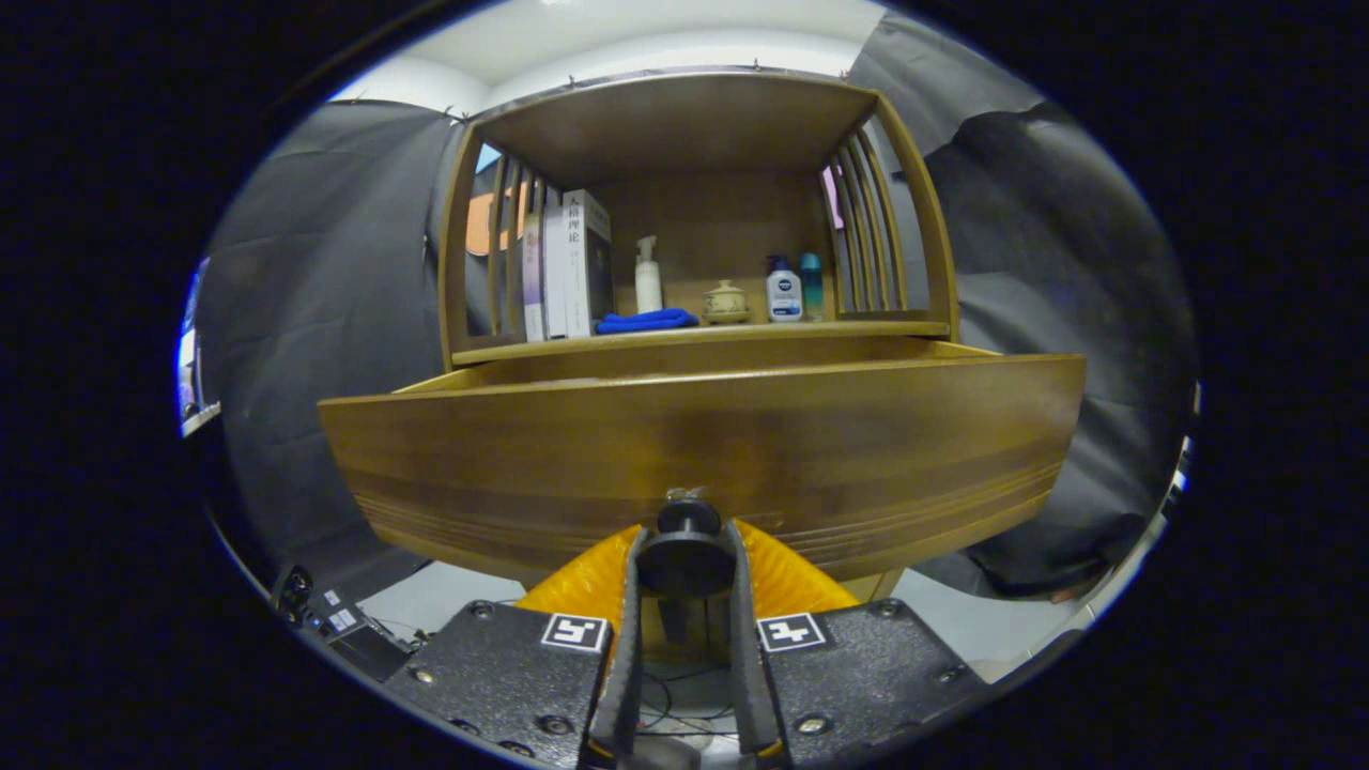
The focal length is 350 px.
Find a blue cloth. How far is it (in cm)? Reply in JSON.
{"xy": [663, 319], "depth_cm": 48.7}
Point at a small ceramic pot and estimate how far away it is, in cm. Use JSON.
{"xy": [724, 301], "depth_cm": 55.1}
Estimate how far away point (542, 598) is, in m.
0.08
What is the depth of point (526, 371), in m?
0.34
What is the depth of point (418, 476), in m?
0.14
